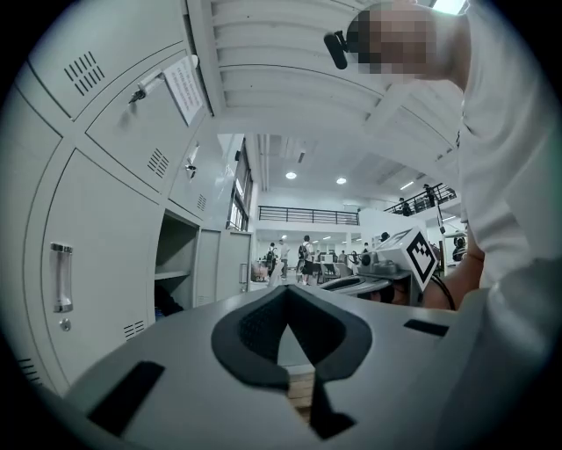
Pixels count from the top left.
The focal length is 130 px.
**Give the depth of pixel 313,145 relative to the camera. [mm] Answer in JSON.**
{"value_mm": 4408}

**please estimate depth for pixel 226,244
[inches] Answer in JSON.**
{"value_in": 23.4}

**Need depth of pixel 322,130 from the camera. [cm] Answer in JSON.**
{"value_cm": 140.0}

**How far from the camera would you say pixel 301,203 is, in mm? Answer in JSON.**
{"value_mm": 6541}

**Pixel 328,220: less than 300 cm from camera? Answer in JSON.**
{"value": false}

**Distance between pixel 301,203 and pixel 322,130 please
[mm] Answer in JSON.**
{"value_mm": 5165}

